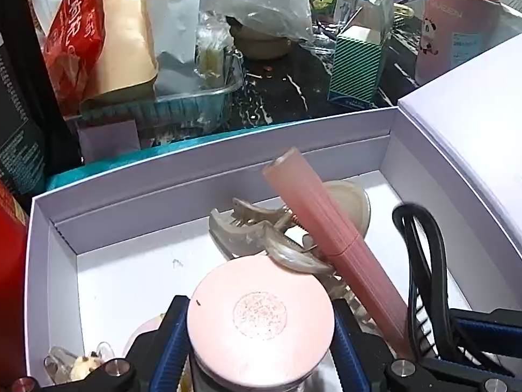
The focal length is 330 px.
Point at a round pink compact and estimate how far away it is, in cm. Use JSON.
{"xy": [261, 335], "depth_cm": 10.0}
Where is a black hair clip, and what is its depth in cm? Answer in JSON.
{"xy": [422, 279], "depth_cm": 11.6}
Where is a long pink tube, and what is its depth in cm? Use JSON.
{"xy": [332, 241], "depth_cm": 11.3}
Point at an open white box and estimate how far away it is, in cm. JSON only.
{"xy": [205, 172], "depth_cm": 17.5}
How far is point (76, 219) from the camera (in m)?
0.164
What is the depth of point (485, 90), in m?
0.158
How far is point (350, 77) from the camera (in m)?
0.269
